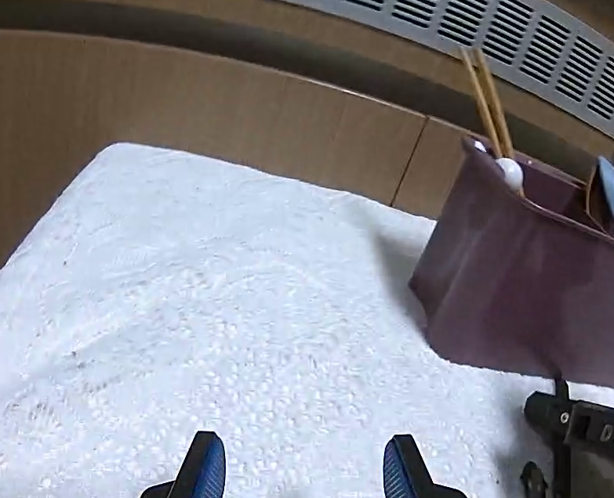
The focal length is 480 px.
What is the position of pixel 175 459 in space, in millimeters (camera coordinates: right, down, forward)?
(-50, 78, 163)

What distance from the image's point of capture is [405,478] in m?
0.092

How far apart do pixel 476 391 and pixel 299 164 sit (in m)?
0.234

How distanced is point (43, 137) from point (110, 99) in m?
0.074

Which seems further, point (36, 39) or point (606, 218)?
point (36, 39)

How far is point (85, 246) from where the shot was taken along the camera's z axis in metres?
0.250

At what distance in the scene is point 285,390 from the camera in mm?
210

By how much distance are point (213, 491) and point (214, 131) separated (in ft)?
1.065

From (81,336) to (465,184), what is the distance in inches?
8.51

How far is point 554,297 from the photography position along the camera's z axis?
24.0 cm

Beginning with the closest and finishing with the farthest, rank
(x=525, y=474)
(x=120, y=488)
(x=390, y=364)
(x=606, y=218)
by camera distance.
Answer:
(x=120, y=488) → (x=525, y=474) → (x=390, y=364) → (x=606, y=218)

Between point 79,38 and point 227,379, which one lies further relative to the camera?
point 79,38

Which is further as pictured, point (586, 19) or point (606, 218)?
point (586, 19)

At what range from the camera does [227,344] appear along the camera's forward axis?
22.2cm

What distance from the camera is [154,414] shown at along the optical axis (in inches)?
6.96

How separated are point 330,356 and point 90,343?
116mm

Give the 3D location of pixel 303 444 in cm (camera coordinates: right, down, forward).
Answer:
(-0.1, 8.0, 18.7)

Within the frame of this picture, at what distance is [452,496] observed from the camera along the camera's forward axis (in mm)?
85

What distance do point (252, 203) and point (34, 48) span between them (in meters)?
0.232

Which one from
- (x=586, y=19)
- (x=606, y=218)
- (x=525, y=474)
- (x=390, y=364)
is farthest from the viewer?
(x=586, y=19)

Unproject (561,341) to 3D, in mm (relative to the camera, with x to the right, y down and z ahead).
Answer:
(154, 51, 260)

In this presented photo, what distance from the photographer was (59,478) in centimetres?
14.0

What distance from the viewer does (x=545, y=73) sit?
0.351 meters
